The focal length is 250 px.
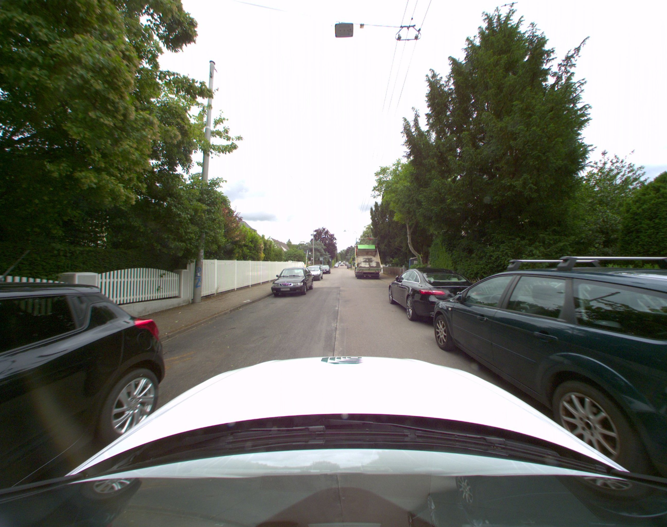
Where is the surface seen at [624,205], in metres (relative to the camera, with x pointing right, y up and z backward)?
(9.09, 1.77, -7.94)

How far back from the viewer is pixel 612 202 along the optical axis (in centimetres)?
953

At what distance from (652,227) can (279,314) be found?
10998 mm

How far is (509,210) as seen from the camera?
9.71 m

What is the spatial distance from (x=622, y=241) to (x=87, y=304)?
41.1 feet

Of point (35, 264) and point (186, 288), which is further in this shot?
point (186, 288)

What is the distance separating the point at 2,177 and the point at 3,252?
1.65 metres

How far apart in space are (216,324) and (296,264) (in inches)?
1016

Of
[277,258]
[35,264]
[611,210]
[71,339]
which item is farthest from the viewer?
[277,258]

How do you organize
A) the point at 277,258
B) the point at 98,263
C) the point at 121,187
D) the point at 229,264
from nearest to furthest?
the point at 121,187, the point at 98,263, the point at 229,264, the point at 277,258

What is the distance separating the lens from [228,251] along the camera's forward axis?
13349mm

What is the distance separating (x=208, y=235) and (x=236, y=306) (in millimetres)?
2907

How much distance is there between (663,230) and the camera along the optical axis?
665 centimetres

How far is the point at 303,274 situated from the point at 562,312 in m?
12.8

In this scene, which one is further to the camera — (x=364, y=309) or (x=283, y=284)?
(x=283, y=284)

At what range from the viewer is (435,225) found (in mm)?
13035

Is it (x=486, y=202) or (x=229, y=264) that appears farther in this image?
(x=229, y=264)

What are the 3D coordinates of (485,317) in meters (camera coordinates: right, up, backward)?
(1.84, -0.68, -3.11)

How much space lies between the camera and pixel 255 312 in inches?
329

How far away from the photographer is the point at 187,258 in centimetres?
945

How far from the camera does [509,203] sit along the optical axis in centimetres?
943

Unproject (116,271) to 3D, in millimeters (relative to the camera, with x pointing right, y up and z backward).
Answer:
(-6091, -257, -6855)

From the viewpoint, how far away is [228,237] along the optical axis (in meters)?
12.6
